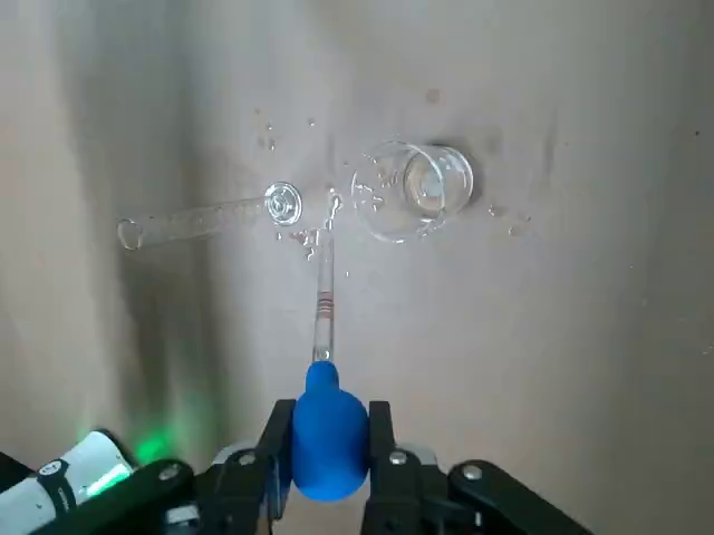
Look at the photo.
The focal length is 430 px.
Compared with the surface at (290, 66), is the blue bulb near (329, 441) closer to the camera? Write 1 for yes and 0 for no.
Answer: 1
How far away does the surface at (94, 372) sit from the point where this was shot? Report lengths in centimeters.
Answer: Approximately 94.4 centimeters.
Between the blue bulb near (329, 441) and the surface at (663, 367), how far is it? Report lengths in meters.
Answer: I'd say 0.443 meters.
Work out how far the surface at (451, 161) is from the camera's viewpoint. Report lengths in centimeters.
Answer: 44.7 centimeters, roughly.
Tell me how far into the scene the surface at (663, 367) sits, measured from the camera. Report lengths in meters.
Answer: About 0.434 meters from the camera.
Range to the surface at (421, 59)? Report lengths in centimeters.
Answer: The surface at (421, 59) sits about 46.8 centimeters away.
